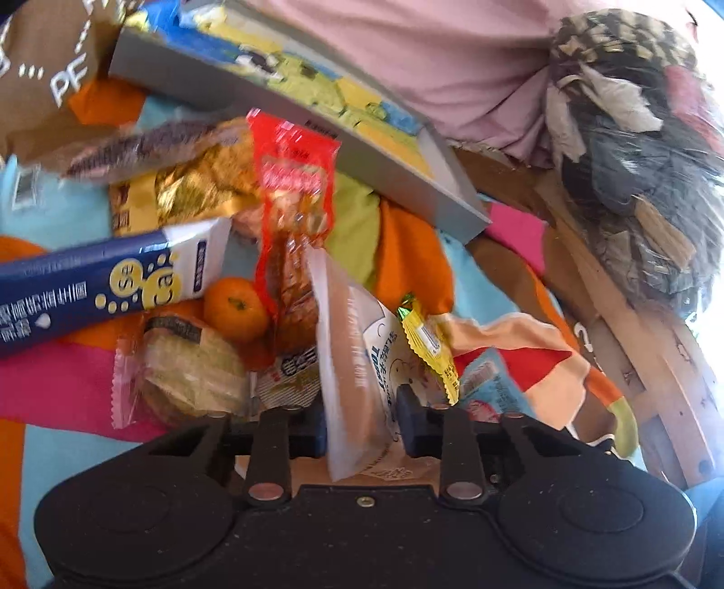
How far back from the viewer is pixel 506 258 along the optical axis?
343 mm

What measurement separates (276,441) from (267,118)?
148 mm

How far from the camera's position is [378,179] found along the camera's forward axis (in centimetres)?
24.4

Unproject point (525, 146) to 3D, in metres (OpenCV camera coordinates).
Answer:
(0.295, -0.306, 0.522)

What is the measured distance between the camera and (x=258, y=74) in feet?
0.830

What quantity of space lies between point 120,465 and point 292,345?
0.120 meters

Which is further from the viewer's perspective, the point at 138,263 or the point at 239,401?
the point at 239,401

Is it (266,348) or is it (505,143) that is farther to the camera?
(505,143)

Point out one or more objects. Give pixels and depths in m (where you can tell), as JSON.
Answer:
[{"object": "crinkled gold foil bag", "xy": [190, 194], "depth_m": 0.145}, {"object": "tan cartoon-printed bread packet", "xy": [356, 376]}, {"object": "small orange mandarin", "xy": [235, 307], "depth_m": 0.158}, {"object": "red printed sachet", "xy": [290, 181], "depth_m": 0.172}]

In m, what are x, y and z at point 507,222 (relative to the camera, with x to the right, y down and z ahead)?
(0.162, -0.103, 0.354)

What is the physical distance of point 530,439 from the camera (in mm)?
81

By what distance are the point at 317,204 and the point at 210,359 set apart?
0.371 ft

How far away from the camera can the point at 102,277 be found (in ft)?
0.340

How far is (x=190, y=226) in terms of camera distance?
137mm

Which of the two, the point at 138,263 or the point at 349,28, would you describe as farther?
the point at 349,28

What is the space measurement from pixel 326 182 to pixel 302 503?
189mm

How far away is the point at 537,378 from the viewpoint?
259mm

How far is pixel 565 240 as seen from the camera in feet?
1.690
